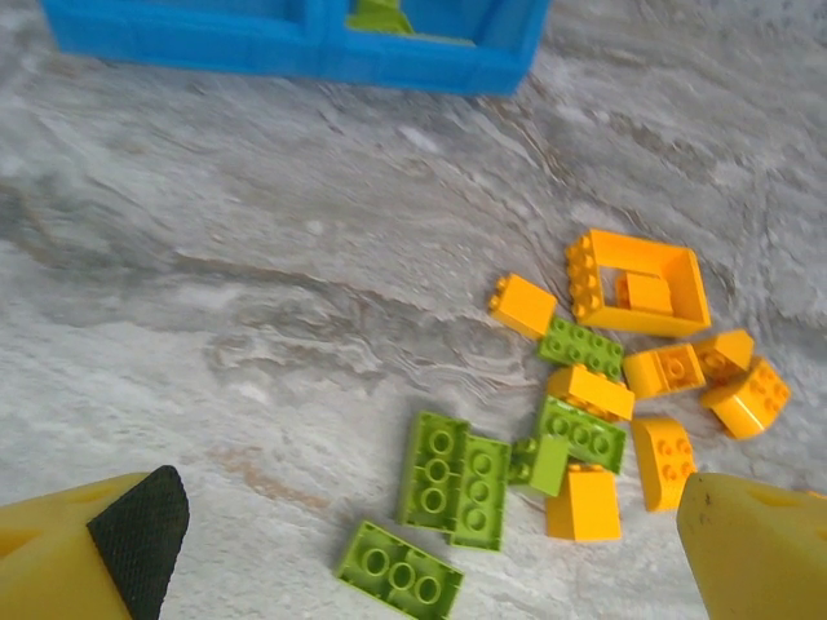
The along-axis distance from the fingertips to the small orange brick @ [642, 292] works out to 11 in.
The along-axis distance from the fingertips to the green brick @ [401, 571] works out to 4 in.
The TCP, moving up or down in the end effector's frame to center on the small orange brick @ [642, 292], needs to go 3 in down.
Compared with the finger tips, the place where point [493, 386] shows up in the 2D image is higher.
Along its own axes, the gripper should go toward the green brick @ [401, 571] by 0 in to the left and 7 in down.
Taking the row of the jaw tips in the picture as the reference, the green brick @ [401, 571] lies below it.
